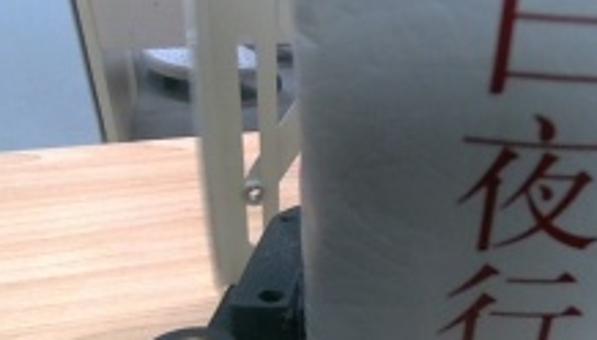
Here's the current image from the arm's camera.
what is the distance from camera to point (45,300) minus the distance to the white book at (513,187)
By about 223 mm.

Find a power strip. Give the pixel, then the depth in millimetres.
I can't see the power strip here.

